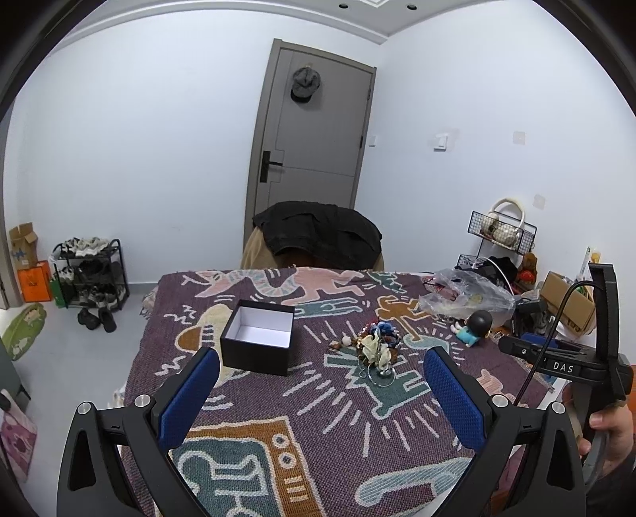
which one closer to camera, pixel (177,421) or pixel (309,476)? pixel (177,421)
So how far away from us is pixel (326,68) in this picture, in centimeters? about 136.6 cm
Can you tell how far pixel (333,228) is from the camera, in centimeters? about 88.1 cm
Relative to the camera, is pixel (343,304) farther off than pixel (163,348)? yes
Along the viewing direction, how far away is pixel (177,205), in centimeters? about 148.2 cm
